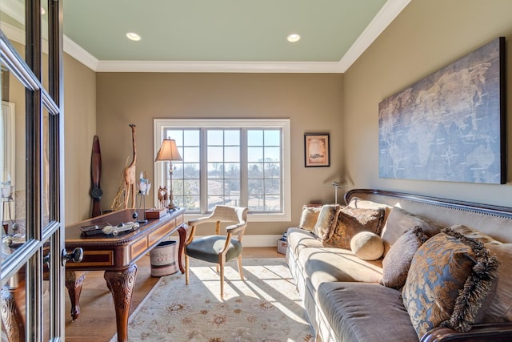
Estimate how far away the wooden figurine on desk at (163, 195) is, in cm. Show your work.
Edges: (162, 187), (162, 207)
Real size ≈ 24.3 cm
Apparent size = 207 − 187 = 20 px
Focal length ≈ 240 px
Depth = focal length × real size / apparent size = 240 × 24.3 / 20 = 291.6 cm
